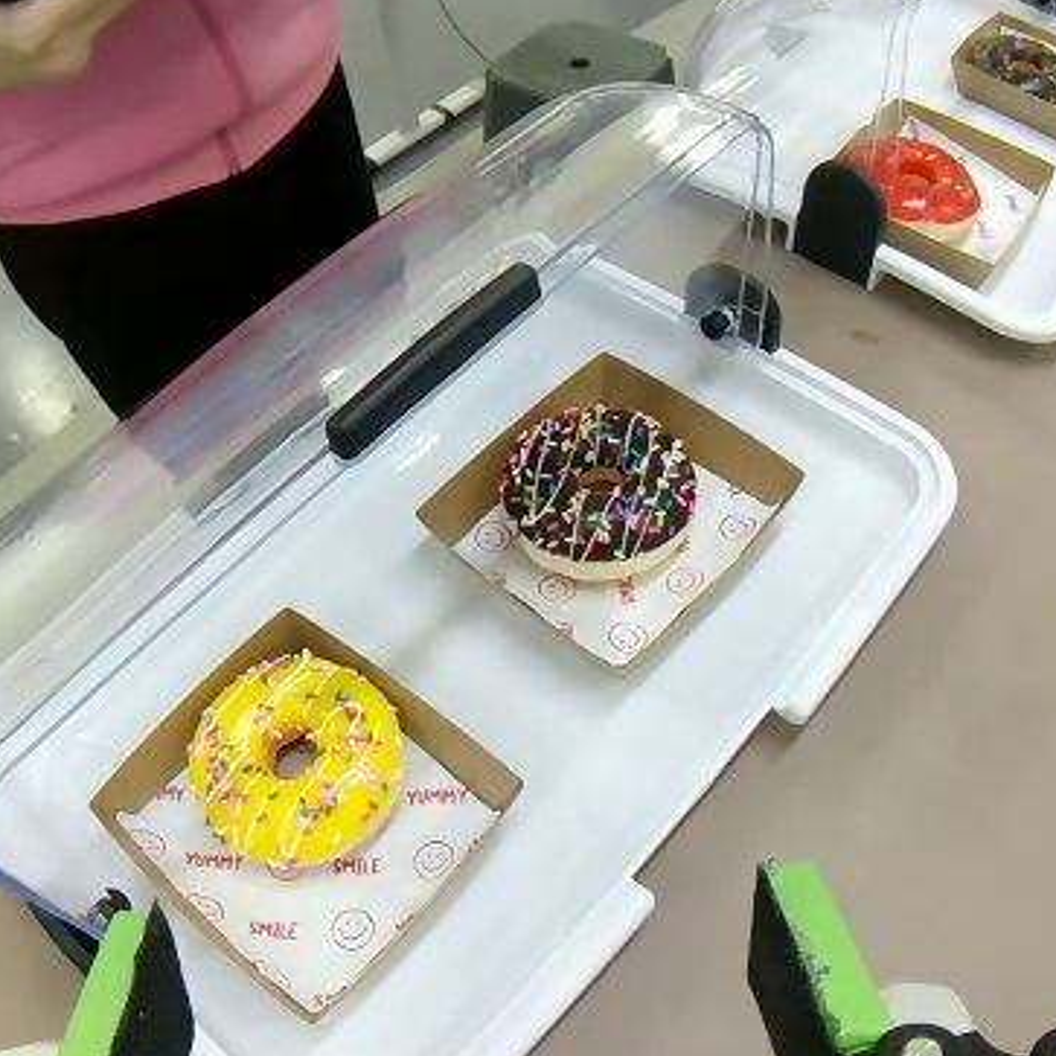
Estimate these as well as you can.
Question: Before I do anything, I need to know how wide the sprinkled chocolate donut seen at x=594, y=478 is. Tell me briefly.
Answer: I'd put it at 9.0 cm.

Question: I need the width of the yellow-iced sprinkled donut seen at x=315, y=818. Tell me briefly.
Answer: Best guess: 9.0 cm.

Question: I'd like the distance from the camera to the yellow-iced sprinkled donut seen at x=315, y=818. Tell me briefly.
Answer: Looks like 42.2 cm.

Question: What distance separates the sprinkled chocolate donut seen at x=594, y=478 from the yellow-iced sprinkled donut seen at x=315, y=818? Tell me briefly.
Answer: I get 20.2 cm.

